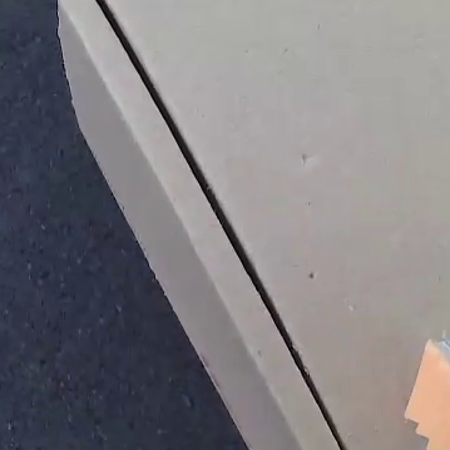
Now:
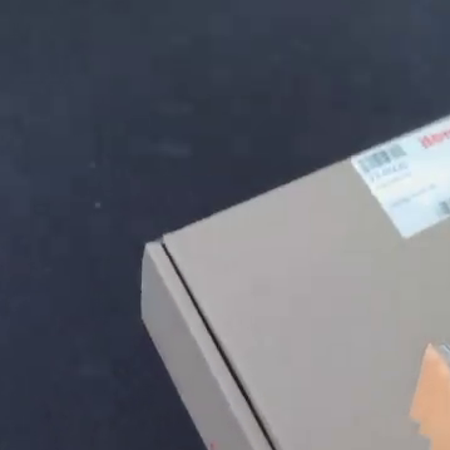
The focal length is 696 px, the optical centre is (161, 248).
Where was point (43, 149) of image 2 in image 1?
out of view
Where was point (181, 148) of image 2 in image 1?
out of view
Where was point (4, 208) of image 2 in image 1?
out of view
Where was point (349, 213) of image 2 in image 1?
out of view
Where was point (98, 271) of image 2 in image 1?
[7, 54]
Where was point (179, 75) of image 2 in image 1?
out of view
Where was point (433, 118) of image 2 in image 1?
out of view
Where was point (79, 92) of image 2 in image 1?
out of view
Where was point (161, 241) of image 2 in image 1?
out of view
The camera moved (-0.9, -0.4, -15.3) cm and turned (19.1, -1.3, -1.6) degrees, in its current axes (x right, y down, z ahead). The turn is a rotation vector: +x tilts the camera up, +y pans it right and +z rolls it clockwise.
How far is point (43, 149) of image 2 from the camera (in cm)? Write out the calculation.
Same point in image 1: out of view, so can't triangulate
Estimated depth ≈ 39.2 cm
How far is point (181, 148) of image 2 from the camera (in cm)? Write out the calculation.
Same point in image 1: out of view, so can't triangulate
Estimated depth ≈ 39.8 cm
